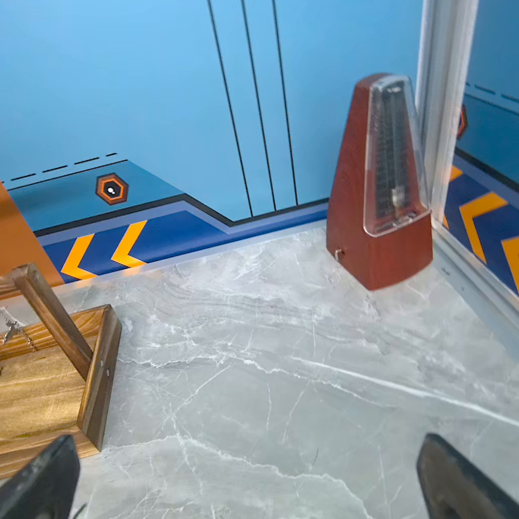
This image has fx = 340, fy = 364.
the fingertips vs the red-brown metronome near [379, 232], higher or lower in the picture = lower
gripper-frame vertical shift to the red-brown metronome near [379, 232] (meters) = down 0.055
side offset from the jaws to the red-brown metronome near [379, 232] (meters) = right 0.138
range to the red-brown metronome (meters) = 0.367
